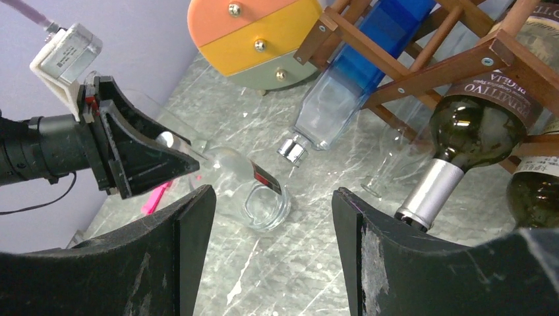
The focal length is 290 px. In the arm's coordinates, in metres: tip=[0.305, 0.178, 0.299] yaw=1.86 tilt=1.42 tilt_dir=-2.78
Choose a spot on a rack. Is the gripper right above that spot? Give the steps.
Rack: pixel (498, 52)
Where the gripper would land: (381, 272)
Gap right in the image ≈ 0.136 m
Gap up in the image ≈ 0.095 m
Image right, in the arm's axes = (cos(yaw), sin(yaw)) = (cos(1.86), sin(1.86)) = (-0.285, 0.958)
Image up, in the arm's axes = (-sin(yaw), cos(yaw)) = (-0.958, -0.285)
Move = gap right · image right + gap up · image up = 0.136 · (-0.285, 0.958) + 0.095 · (-0.958, -0.285) = (-0.130, 0.103) m
Target = tip + move = (0.305, 0.178) + (-0.130, 0.103) = (0.175, 0.281) m
Length of the move = √((-0.130)² + 0.103²) = 0.166 m
Lined up (within 0.02 m)? 0.166 ≥ 0.02, so no
